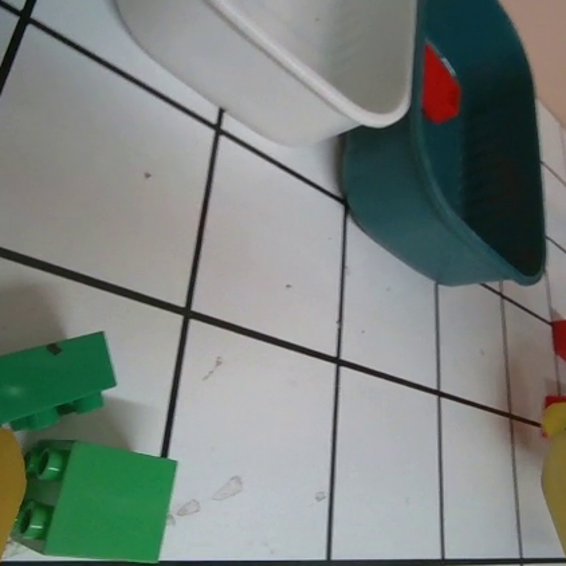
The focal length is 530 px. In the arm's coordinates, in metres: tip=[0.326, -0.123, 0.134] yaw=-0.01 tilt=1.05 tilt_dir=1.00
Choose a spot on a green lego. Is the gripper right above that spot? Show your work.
Green lego: pixel (97, 500)
Where the gripper would land: (66, 457)
Gap right in the image ≈ 0.011 m
Gap up in the image ≈ -0.012 m
Image right, in the arm's axes = (cos(yaw), sin(yaw)) = (cos(-0.01), sin(-0.01)) = (1.000, -0.010)
Image up, in the arm's axes = (-sin(yaw), cos(yaw)) = (0.010, 1.000)
Move = gap right × image right + gap up × image up = 0.011 × (1.000, -0.010) + (-0.012) × (0.010, 1.000) = (0.011, -0.012) m
Target = tip + move = (0.326, -0.123) + (0.011, -0.012) = (0.337, -0.135) m
Distance to move = √(0.011² + (-0.012)²) = 0.016 m
Lined up (within 0.02 m)? 0.016 < 0.02, so yes
